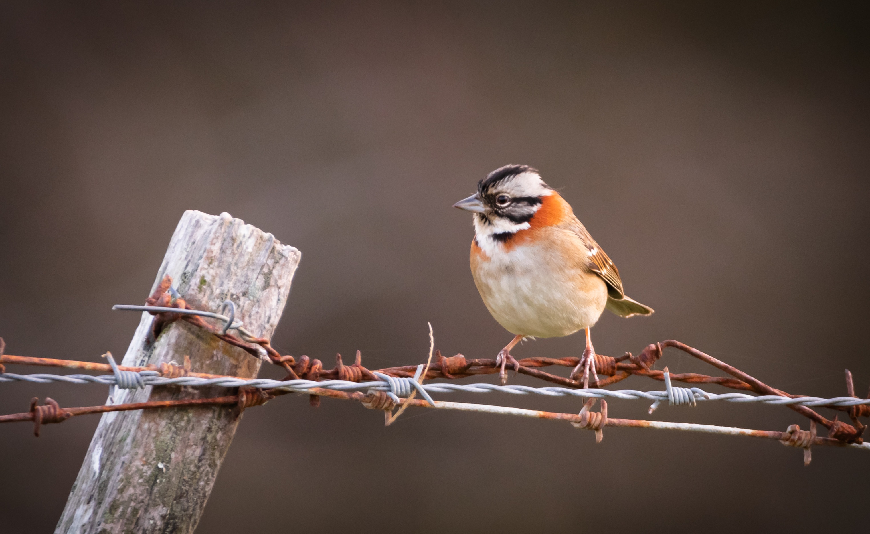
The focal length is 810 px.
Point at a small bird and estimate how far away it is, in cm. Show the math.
Location: (540, 264)
Endpoints: (488, 176), (596, 383)
Apparent size = √((596 - 488)² + (383 - 176)²) = 233 px
Physical size ≈ 11.0 cm
Distance from the camera = focal length · physical size / apparent size = 810 · 11.0 / 233 = 38.2 cm
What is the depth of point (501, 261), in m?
0.375
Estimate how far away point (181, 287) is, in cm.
29.2
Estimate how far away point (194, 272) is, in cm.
29.2
